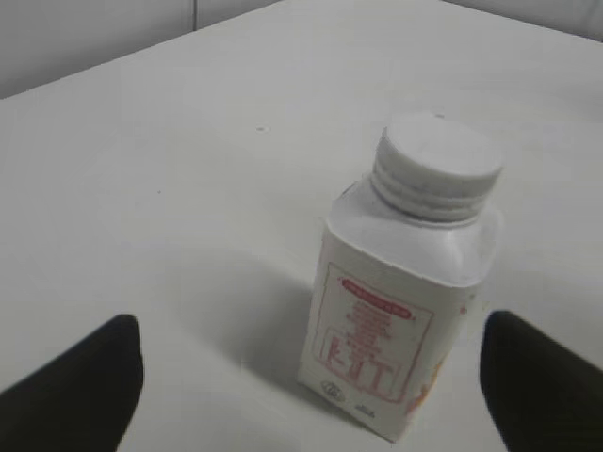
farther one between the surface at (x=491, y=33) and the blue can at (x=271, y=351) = No blue can in view.
range to the surface at (x=322, y=171) (meters) = 0.34
bottle pixel = (x=396, y=330)
the surface at (x=28, y=300) depth from viewpoint (meters) = 0.23
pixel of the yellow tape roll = No yellow tape roll in this image.
